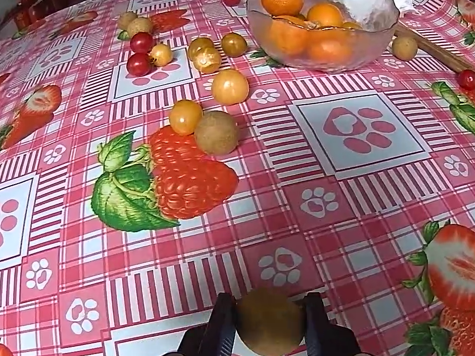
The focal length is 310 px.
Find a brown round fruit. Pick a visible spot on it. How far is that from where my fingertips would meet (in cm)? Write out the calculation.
Where the fingertips would meet: at (269, 303), depth ~ 13.1 cm
Brown round fruit: at (217, 130), depth ~ 15.7 cm
Ahead = object depth - fingertip depth = 15.7 - 13.1 = 2.6 cm
Right of the fingertips ~ -2.7 cm
Down from the fingertips ~ -8.2 cm
Total distance = sqrt(ahead**2 + right**2 + down**2) = sqrt(2.6**2 + (-2.7)**2 + (-8.2)**2) = 9.0 cm
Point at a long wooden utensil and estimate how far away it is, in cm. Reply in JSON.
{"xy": [453, 61], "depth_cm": 23.5}
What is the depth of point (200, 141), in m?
0.16
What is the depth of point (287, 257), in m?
0.14
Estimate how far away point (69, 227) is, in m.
0.15
